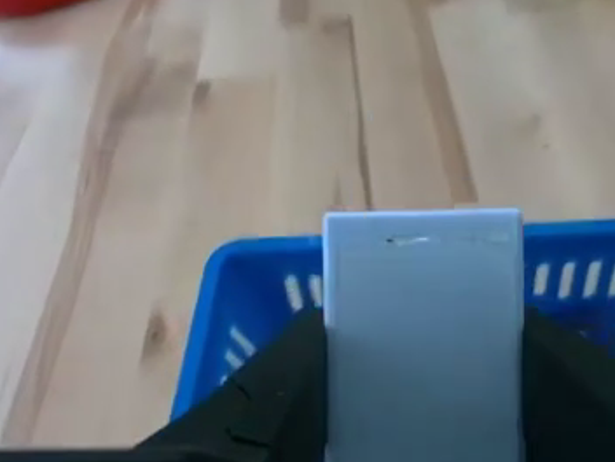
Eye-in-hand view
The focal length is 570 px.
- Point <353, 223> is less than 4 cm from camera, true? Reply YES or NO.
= NO
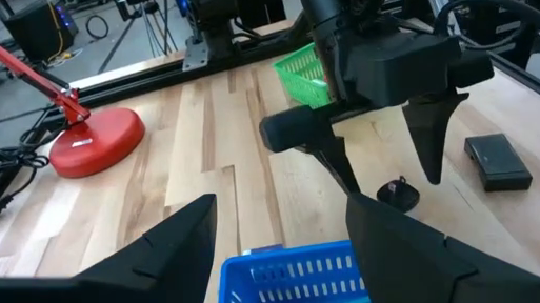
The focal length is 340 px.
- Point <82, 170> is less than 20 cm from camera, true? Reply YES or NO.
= NO
